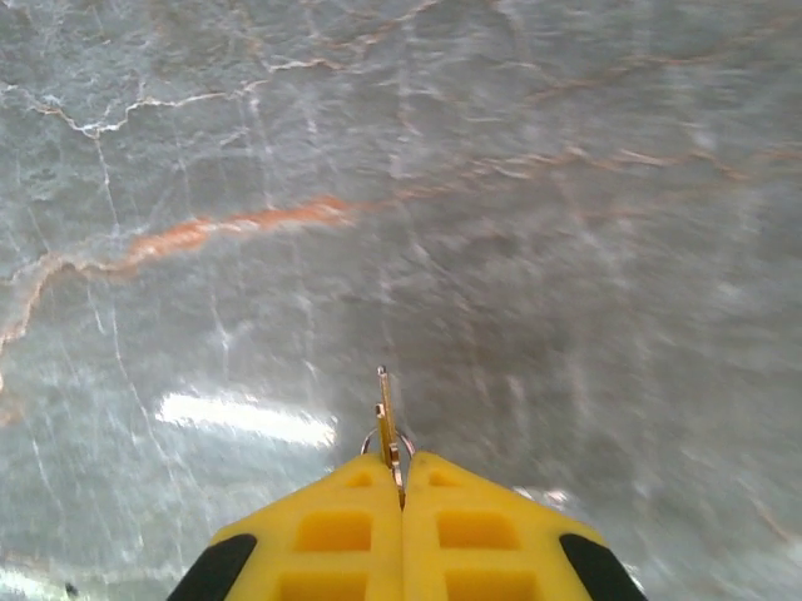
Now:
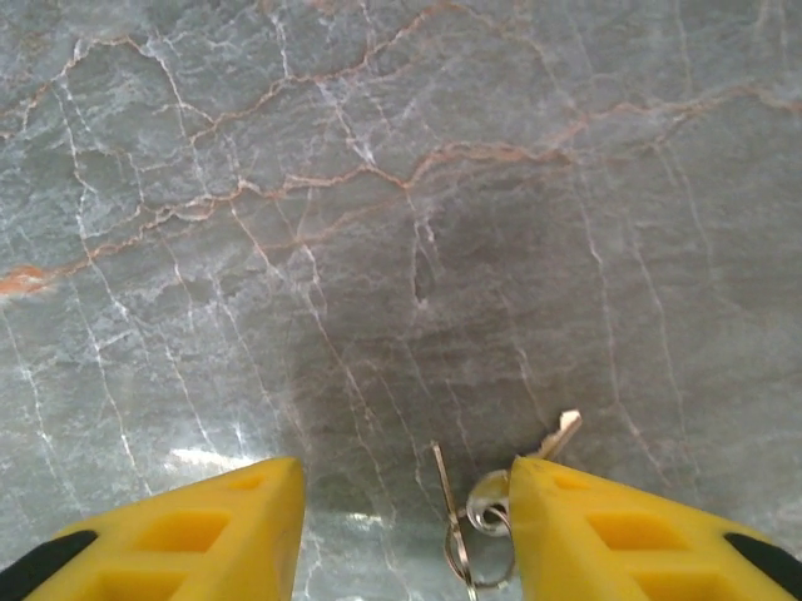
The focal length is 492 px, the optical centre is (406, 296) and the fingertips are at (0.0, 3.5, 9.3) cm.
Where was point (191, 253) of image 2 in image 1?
[504, 208]
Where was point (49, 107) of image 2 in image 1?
[387, 45]
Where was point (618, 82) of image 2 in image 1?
out of view
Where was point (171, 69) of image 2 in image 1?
[524, 29]
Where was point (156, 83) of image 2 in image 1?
[505, 39]
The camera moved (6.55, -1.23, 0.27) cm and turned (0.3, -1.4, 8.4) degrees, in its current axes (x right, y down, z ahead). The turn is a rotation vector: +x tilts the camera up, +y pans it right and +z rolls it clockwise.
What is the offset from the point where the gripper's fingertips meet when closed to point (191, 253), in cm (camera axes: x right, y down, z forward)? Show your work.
Match in image 1: (504, 208)
Lens distortion: small
Without the rotation = (504, 208) rotated by (-0.3, 1.4, -8.4) degrees = (503, 196)
Shift in x = 503 - 191 = 312 px
Pixels from centre = 503 - 406 = 97 px
Depth = (focal length × move right - pixels from centre × move ahead) / shift = (492 × 6.55 - 97 × 0.27) / 312 = (3222.6 - 26.19) / 312 = 3196.41 / 312 = 10.2 cm
Right of the camera = (x - centre x) × depth / focal length = (191 - 406) × 10.2 / 492 = -4.5 cm
Down from the camera = (y - centre y) × depth / focal length = (253 - 296) × 10.2 / 492 = -0.9 cm
From the fingertips = (right, down, depth) - fingertips = (-4.5, -0.9, 10.2) - (0.0, 3.5, 9.3) = (-4.5, -4.4, 0.9) cm
Between the fingers? no
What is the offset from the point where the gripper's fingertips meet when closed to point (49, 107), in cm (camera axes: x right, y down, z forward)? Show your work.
Match in image 1: (387, 45)
Lens distortion: small
Without the rotation = (387, 45) rotated by (-0.3, 1.4, -8.4) degrees = (363, 53)
Shift in x = 363 - 49 = 314 px
Pixels from centre = 363 - 406 = -43 px
Depth = (focal length × move right - pixels from centre × move ahead) / shift = (492 × 6.55 - (-43) × 0.27) / 314 = (3222.6 - (-11.61)) / 314 = 3234.21 / 314 = 10.3 cm
Right of the camera = (x - centre x) × depth / focal length = (49 - 406) × 10.3 / 492 = -7.5 cm
Down from the camera = (y - centre y) × depth / focal length = (107 - 296) × 10.3 / 492 = -4.0 cm
From the fingertips = (right, down, depth) - fingertips = (-7.5, -4.0, 10.3) - (0.0, 3.5, 9.3) = (-7.5, -7.5, 1.0) cm
Between the fingers? no
